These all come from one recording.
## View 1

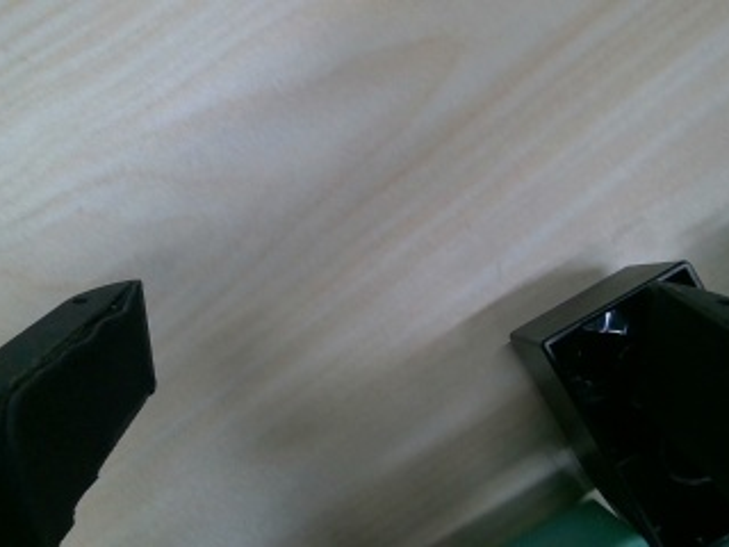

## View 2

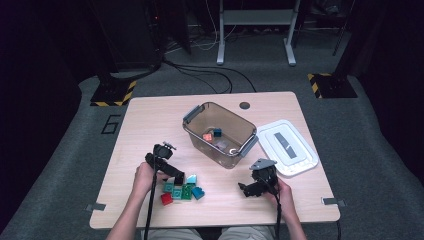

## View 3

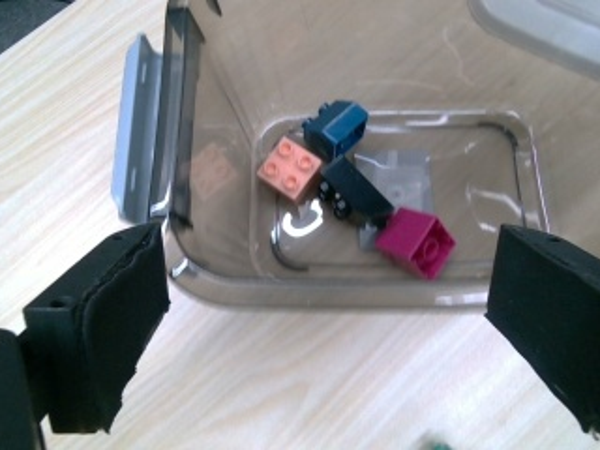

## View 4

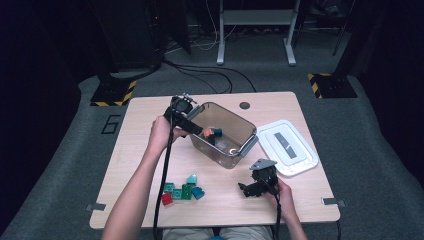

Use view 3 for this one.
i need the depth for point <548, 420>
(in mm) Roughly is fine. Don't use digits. two hundred forty-five millimetres
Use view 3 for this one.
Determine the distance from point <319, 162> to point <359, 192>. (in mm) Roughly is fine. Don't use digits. thirty-two millimetres
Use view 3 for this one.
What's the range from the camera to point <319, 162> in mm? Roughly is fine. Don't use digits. two hundred sixty-six millimetres
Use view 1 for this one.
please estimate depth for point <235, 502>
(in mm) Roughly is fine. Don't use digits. one hundred thirteen millimetres
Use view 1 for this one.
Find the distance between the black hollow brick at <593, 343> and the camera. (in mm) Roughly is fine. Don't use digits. eighty-six millimetres
